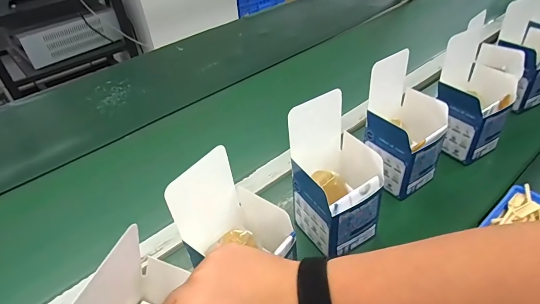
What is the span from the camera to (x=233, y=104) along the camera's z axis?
89.1 centimetres

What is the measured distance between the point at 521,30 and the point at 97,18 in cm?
185.7

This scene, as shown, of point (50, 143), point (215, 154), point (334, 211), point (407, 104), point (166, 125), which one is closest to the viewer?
point (215, 154)

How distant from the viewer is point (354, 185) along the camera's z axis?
46.5cm

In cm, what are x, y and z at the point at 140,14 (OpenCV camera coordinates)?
(-70.9, -75.0, 191.8)

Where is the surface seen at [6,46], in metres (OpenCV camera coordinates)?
(-1.483, -0.592, 1.967)

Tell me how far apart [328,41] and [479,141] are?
0.486m

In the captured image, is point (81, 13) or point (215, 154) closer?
point (215, 154)

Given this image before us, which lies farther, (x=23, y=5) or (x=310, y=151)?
(x=23, y=5)

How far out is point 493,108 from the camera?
51.6cm

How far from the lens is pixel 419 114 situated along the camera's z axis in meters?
0.515

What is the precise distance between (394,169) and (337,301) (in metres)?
0.305

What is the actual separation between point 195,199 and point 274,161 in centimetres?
24.0

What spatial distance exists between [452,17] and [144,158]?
1079mm

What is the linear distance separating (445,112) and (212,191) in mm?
334

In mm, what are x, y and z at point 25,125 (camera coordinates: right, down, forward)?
(-533, -58, 763)

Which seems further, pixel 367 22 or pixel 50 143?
pixel 367 22

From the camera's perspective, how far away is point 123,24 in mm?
1907

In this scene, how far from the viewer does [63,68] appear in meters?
1.876

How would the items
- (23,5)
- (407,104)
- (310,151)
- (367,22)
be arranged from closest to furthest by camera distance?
(310,151)
(407,104)
(367,22)
(23,5)

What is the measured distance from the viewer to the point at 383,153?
0.497 metres

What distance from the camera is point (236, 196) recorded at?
0.394 m

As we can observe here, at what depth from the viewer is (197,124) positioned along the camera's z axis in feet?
2.901
